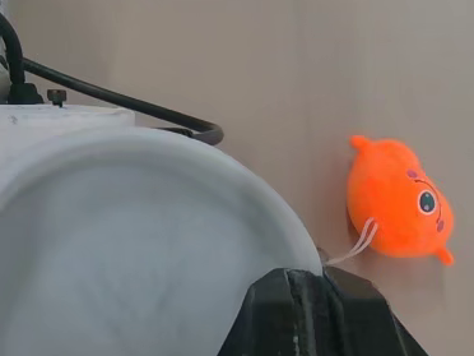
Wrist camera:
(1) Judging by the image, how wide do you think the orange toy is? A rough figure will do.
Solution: About 7 centimetres.
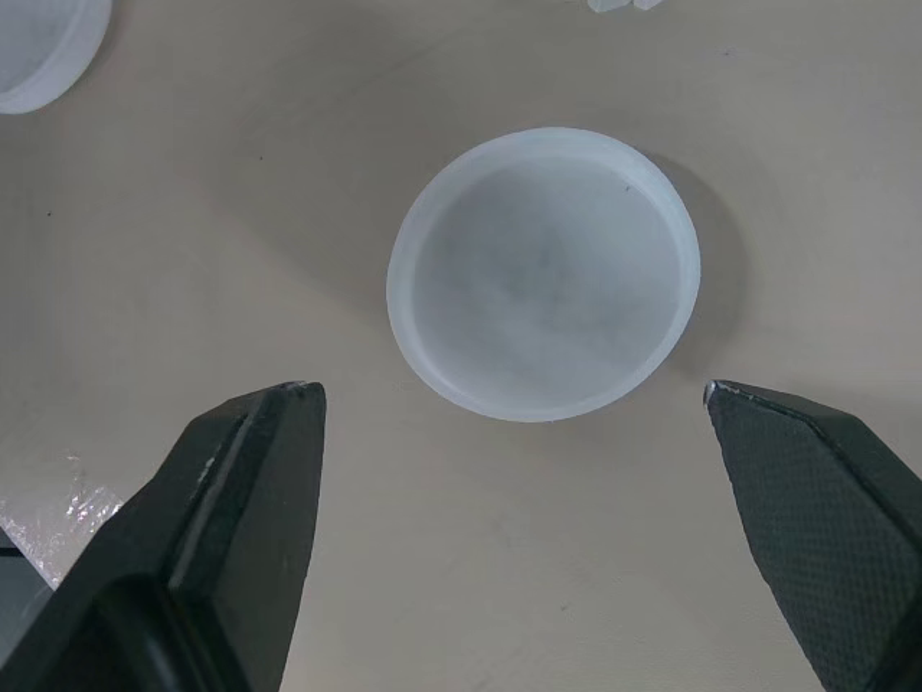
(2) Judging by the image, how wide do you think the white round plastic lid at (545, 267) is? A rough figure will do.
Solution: About 6 centimetres.
